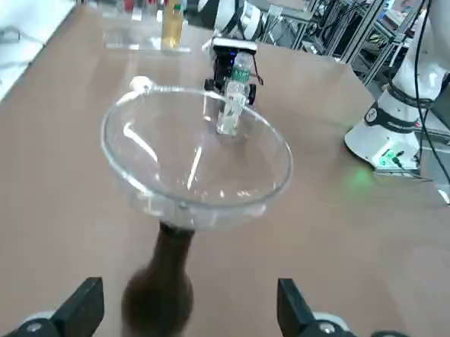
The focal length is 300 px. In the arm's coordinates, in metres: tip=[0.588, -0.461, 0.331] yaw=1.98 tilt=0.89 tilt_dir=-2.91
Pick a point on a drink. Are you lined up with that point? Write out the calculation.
Drink: pixel (225, 125)
Where the gripper would land if lowered straight down: below the picture
Error right in the picture ≈ 0.019 m
Error up in the picture ≈ 0.124 m
Picture right, in the arm's axes = (cos(yaw), sin(yaw)) = (cos(1.98), sin(1.98)) = (-0.398, 0.917)
Picture up, in the arm's axes = (-sin(yaw), cos(yaw)) = (-0.917, -0.398)
Move = error right × picture right + error up × picture up = 0.019 × (-0.398, 0.917) + 0.124 × (-0.917, -0.398) = (-0.121, -0.032) m
New position = tip + move = (0.588, -0.461) + (-0.121, -0.032) = (0.467, -0.493) m
Length of the move = √((-0.121)² + (-0.032)²) = 0.125 m
Lined up (within 0.02 m)? 0.125 ≥ 0.02, so no
